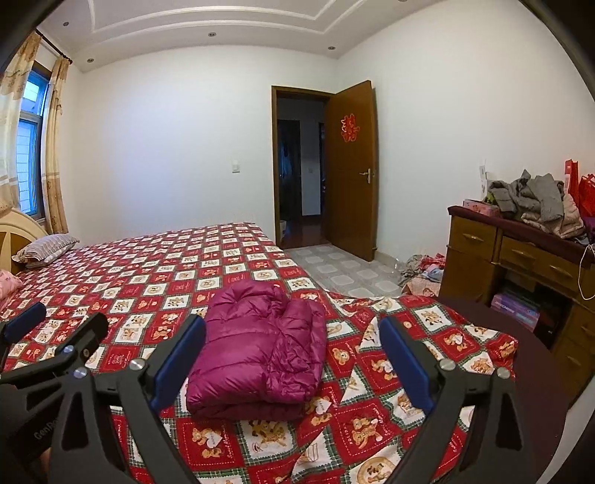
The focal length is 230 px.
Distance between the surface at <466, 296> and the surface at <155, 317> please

1.3 m

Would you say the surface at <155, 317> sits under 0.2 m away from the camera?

no

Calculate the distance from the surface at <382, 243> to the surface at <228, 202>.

1.7 m

